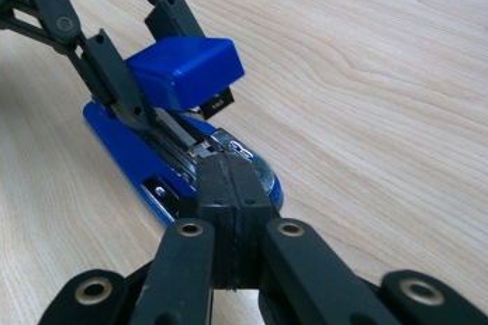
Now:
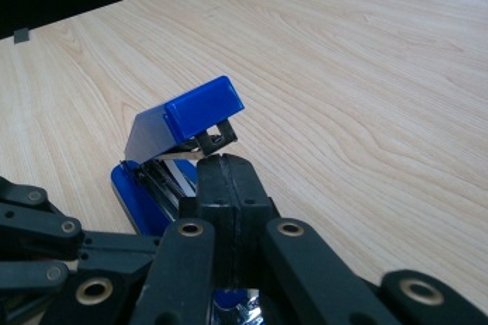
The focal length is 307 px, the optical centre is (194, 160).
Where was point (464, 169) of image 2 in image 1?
[433, 80]
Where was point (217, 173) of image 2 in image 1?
on the gripper
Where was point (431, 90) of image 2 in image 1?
[401, 12]
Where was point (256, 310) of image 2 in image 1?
hidden
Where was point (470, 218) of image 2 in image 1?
[437, 122]
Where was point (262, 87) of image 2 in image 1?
[233, 22]
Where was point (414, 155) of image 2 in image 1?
[385, 71]
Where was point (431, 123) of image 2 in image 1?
[401, 41]
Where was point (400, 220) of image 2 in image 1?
[372, 129]
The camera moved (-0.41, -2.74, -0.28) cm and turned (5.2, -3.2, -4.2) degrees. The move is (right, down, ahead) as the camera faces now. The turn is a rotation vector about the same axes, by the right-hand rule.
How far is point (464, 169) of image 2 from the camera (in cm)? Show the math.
In image 1: (433, 80)
Lens distortion: small
Corrected for the turn = (433, 80) rotated by (-5.2, 3.2, 4.2) degrees = (462, 125)
Disparity in y = 125 - 169 = -44 px
Pixels from centre = 125 - 160 = -35 px
Depth = (focal length × move down - pixels from centre × move ahead) / disparity = (307 × (-2.74) - (-35) × (-0.28)) / (-44) = (-841.18 - 9.8) / (-44) = -850.98 / (-44) = 19.3 cm
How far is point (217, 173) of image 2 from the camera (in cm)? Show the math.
In image 1: it moves with the camera, so can't triangulate
Estimated depth ≈ 9.8 cm
